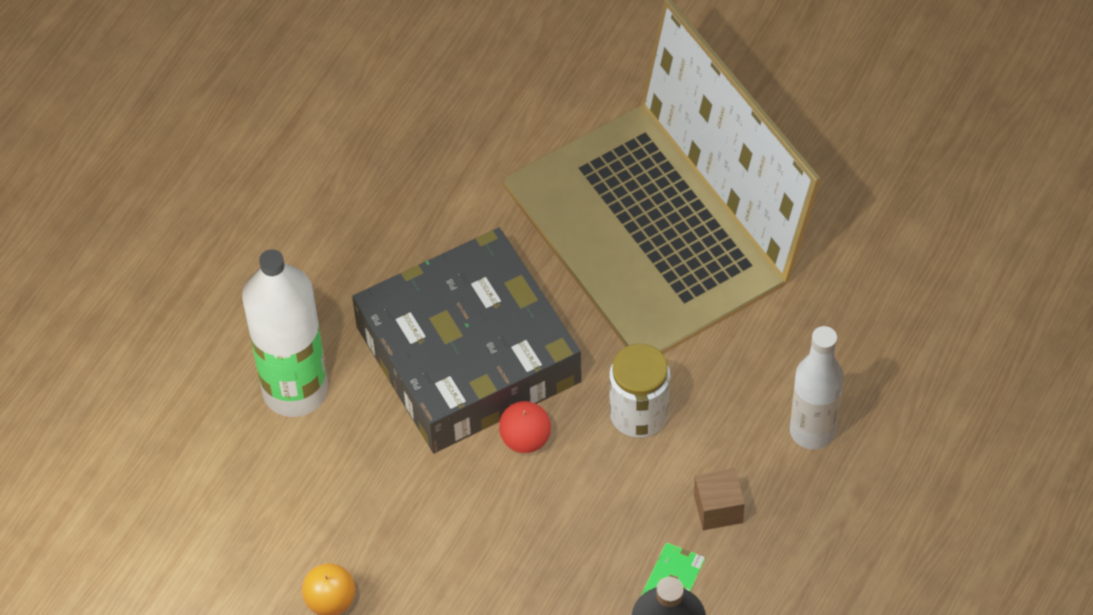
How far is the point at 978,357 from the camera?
372.8 centimetres

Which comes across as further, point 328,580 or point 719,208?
point 719,208

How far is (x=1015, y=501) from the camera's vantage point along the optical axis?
3.61 meters

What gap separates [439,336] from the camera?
366.6 cm

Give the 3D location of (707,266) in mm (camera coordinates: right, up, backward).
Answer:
(217, 56, -3796)

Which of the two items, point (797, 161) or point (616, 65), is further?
point (616, 65)

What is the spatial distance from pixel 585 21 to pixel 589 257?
41.0 centimetres

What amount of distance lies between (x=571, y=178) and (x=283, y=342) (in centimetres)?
54.2

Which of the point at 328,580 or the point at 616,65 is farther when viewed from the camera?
the point at 616,65

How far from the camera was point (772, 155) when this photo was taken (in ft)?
12.08

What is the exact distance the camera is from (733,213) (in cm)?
383.3

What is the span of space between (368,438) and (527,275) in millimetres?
299

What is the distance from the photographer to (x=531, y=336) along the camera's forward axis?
3.66m

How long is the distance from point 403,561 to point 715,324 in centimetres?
53.5

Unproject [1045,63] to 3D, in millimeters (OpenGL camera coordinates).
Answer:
(704, 344, -3981)

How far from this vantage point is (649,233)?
12.551 feet

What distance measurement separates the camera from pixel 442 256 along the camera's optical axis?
3.73 m
